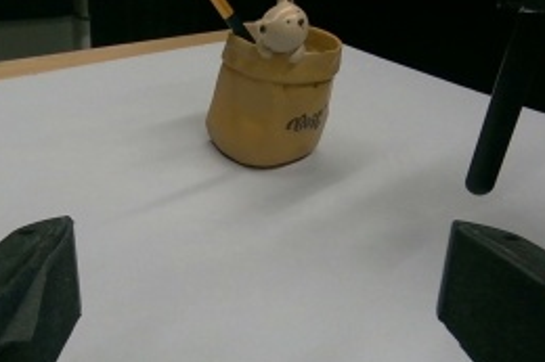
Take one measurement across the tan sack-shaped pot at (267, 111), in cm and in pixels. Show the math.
Actual size ≈ 7.7 cm
Edges: (215, 80), (327, 108)
Apparent size = sqrt((327 - 215)^2 + (108 - 80)^2) = 115 px
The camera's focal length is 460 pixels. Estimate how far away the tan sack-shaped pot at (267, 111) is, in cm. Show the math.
Depth = focal length * actual size / apparent size = 460 * 7.7 / 115 = 30.8 cm
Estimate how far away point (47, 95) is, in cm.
37.3
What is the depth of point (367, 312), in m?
0.21
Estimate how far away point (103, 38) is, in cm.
178.8
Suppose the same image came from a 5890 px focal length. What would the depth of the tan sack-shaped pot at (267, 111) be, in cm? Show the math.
Depth = focal length * actual size / apparent size = 5890 * 7.7 / 115 = 394.4 cm
